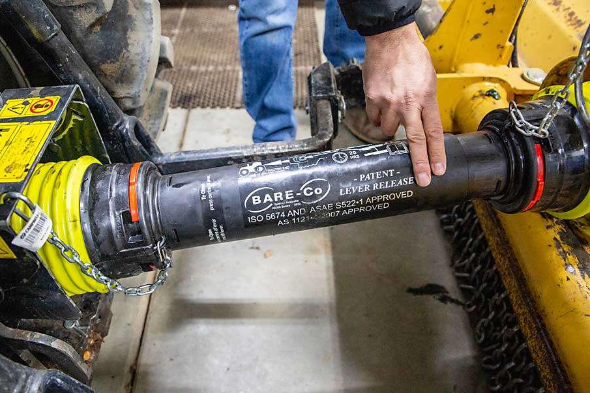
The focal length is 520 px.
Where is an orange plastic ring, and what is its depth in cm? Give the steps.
Position in the image: (133, 192)
Edge pixels: (133, 164), (133, 221)
Apparent size = 221 - 164 = 57 px
True size ≈ 7.4 cm
Distance from the camera = focal length * true size / apparent size = 520 * 7.4 / 57 = 67.5 cm
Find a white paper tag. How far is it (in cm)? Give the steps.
Position in the image: (34, 231)
Edge pixels: (23, 247), (45, 213)
Apparent size = sqrt((45 - 23)^2 + (247 - 213)^2) = 40 px
True size ≈ 4.5 cm
Distance from the camera = focal length * true size / apparent size = 520 * 4.5 / 40 = 58.5 cm
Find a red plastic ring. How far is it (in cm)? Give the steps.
Position in the image: (539, 178)
Edge pixels: (532, 206), (539, 144)
Apparent size = sqrt((539 - 532)^2 + (206 - 144)^2) = 62 px
True size ≈ 8.0 cm
Distance from the camera = focal length * true size / apparent size = 520 * 8.0 / 62 = 67.1 cm
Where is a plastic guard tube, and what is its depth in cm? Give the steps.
Position in the image: (321, 189)
Edge pixels: (156, 212), (506, 163)
Apparent size = sqrt((506 - 156)^2 + (212 - 163)^2) = 353 px
True size ≈ 47.7 cm
Distance from the camera = focal length * true size / apparent size = 520 * 47.7 / 353 = 70.3 cm
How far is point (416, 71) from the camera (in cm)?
72.9
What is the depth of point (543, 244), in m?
0.780
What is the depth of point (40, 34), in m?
0.772
